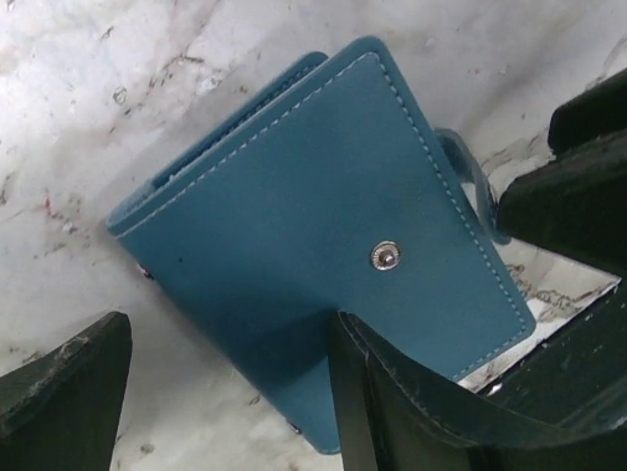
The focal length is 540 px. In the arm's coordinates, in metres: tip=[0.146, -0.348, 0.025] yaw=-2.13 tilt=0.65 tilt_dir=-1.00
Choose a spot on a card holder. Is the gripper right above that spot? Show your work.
Card holder: at (322, 250)
Spot straight below the gripper: (231, 324)
Gap right in the picture ≈ 0.023 m
Gap up in the picture ≈ 0.022 m
Picture right, in the arm's axes = (cos(yaw), sin(yaw)) = (cos(-2.13), sin(-2.13)) = (-0.531, -0.848)
Picture up, in the arm's axes = (-sin(yaw), cos(yaw)) = (0.848, -0.531)
Move = gap right · picture right + gap up · picture up = 0.023 · (-0.531, -0.848) + 0.022 · (0.848, -0.531) = (0.006, -0.031) m
New position = tip + move = (0.146, -0.348) + (0.006, -0.031) = (0.152, -0.379) m
Length of the move = √(0.006² + (-0.031)²) = 0.032 m
Lined up (within 0.02 m)? 0.032 ≥ 0.02, so no
